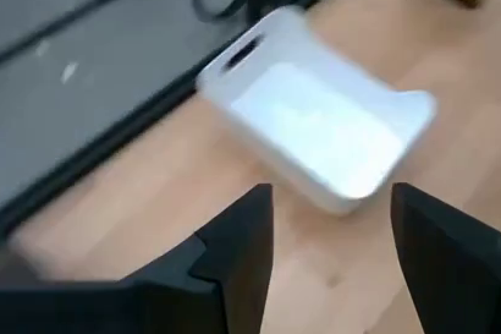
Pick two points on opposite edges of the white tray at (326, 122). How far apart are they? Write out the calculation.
Real size: about 19.9 cm
Opposite edges: (240, 38), (394, 166)
Size in the image = sqrt((394 - 240)^2 + (166 - 38)^2) = 200 px
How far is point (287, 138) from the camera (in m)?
0.433
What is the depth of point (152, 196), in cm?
39.6
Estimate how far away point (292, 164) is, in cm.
35.0
